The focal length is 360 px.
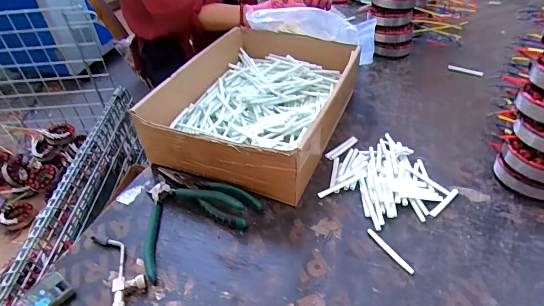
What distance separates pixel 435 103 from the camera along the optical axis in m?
0.621

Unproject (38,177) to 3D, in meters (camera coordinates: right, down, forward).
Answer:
(-0.728, 0.075, 1.107)

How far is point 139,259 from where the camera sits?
402mm

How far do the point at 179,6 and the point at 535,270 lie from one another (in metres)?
0.867

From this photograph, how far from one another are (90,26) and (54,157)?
0.452 metres

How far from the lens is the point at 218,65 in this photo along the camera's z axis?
63.6 centimetres

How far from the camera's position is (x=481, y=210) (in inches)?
17.12

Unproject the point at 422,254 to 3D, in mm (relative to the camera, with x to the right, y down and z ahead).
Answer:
(166, 113, 393)

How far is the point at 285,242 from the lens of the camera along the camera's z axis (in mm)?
414

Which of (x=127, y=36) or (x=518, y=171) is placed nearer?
(x=518, y=171)

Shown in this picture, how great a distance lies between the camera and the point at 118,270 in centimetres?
38.4

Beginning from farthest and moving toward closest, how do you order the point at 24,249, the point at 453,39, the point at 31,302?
1. the point at 453,39
2. the point at 24,249
3. the point at 31,302

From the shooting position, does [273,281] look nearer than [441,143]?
Yes

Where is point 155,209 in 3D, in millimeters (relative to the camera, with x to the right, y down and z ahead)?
(-147, 71, 450)

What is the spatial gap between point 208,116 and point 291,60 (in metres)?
0.193

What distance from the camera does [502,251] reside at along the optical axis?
1.289 feet

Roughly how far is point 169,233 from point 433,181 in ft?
1.137

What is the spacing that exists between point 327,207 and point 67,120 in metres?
1.029

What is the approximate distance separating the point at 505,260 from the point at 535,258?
32 mm

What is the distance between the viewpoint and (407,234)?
1.351 feet

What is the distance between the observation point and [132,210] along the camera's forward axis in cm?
45.6

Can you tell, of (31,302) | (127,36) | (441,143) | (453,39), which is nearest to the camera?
(31,302)

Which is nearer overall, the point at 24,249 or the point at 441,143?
the point at 441,143
